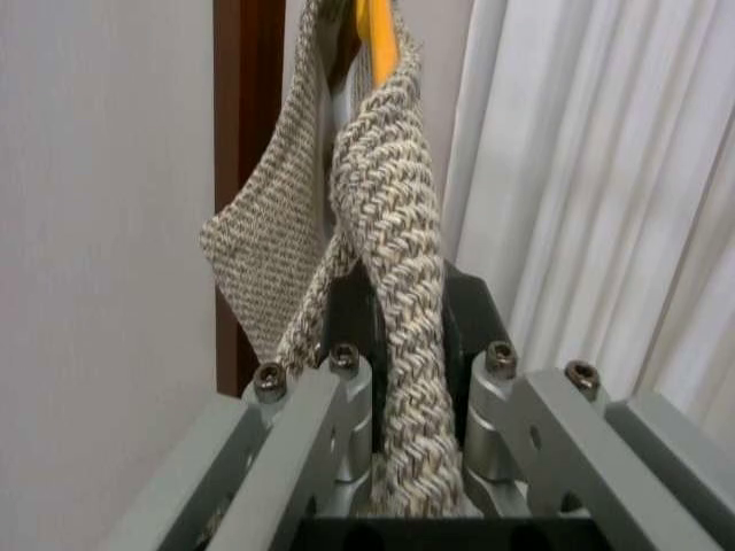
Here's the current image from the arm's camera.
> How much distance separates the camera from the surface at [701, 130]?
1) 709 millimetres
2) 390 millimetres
2
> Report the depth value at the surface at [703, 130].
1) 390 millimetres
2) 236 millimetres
1
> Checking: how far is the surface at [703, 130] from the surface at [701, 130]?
2 millimetres
